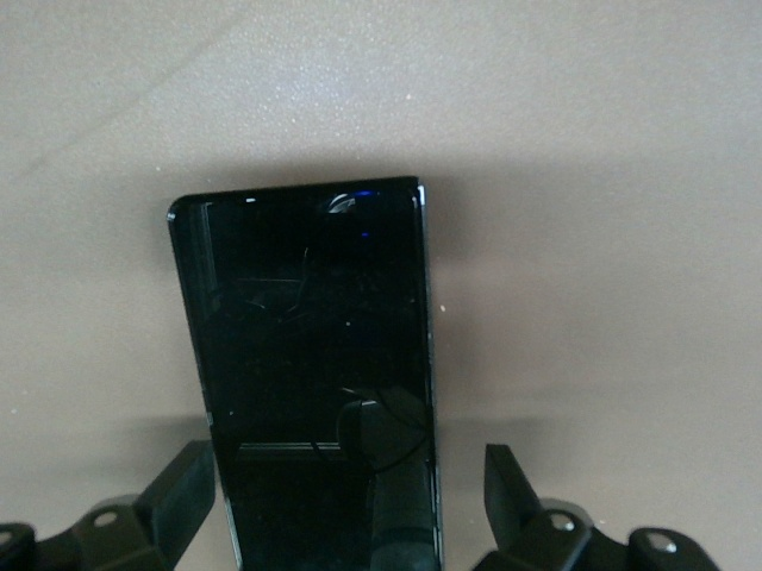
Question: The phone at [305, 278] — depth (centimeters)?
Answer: 12.7

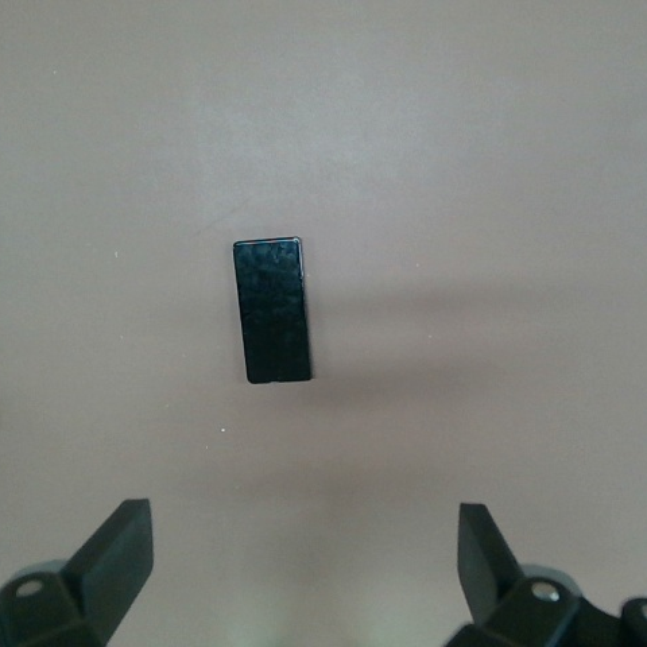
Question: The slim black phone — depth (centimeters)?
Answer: 56.1

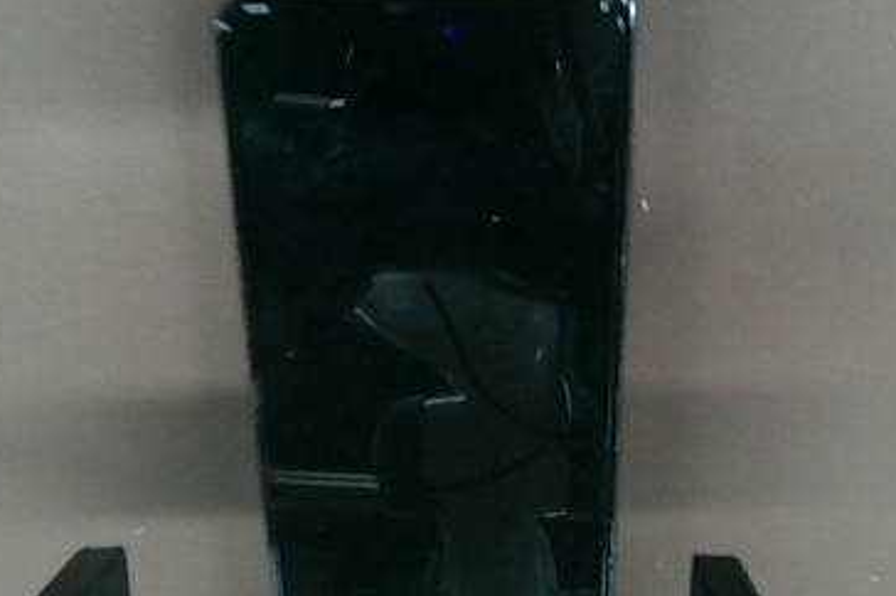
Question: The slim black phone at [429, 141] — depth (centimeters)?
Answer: 16.2

